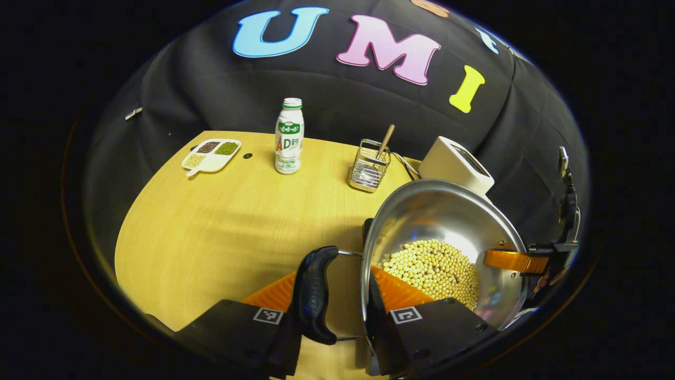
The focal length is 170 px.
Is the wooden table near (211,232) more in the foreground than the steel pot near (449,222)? Nope.
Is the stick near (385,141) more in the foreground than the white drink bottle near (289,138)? Nope.
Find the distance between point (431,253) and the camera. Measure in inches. Approximately 7.4 in.
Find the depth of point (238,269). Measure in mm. Approximately 212 mm.
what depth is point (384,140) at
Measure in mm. Approximately 403 mm.
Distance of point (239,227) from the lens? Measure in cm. Approximately 27.0 cm.
